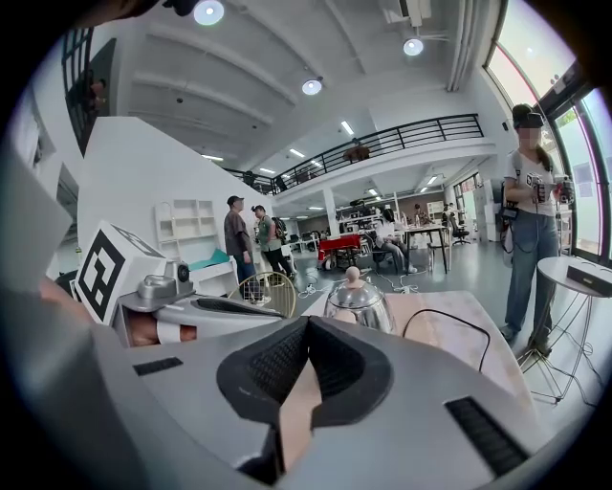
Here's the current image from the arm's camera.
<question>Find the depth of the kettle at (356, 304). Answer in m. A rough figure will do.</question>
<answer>0.2 metres.</answer>
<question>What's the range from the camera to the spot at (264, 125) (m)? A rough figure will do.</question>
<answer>4.8 metres.</answer>
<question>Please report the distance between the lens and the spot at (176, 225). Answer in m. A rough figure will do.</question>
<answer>1.8 metres.</answer>
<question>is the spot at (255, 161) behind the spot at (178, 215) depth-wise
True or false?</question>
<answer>True.</answer>
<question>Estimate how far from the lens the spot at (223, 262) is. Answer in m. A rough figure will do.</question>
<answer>2.1 metres.</answer>
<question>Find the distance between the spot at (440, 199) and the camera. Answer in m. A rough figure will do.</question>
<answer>5.7 metres.</answer>
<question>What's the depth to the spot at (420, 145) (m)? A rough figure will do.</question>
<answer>2.8 metres.</answer>
